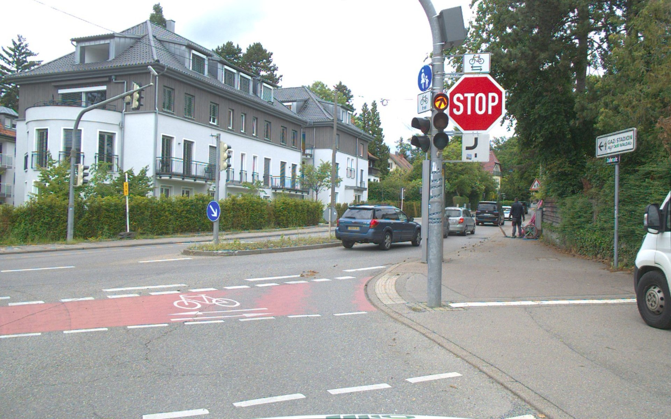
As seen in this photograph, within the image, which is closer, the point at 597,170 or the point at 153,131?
the point at 597,170

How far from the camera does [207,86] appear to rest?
129ft

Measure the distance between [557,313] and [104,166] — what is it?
1174 inches

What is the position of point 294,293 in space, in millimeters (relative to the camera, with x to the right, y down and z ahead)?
(-815, 1469, 9897)

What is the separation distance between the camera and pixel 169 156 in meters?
36.8

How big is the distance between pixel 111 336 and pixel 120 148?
31.8 m

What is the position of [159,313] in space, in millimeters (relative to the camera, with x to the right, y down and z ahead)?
(-2579, 1446, 8002)

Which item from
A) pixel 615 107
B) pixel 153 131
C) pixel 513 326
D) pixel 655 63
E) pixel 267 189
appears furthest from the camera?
pixel 267 189

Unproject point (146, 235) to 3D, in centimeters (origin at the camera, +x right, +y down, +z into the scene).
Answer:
(-952, 137, 2760)

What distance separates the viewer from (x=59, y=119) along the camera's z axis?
112ft

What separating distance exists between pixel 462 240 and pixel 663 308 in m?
18.6

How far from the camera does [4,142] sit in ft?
187

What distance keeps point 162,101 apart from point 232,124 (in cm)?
826

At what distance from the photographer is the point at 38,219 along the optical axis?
2440cm

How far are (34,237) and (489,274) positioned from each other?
20162 mm

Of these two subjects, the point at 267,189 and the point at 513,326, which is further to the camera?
the point at 267,189

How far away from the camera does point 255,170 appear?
46.6 m

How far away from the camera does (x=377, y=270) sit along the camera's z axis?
13.7 metres

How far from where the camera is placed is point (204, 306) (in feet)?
28.2

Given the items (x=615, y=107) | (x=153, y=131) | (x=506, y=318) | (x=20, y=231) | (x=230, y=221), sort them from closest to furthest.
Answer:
(x=506, y=318), (x=615, y=107), (x=20, y=231), (x=230, y=221), (x=153, y=131)

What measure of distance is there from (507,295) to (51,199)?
27385 mm

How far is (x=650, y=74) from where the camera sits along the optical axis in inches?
472

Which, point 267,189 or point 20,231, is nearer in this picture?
point 20,231
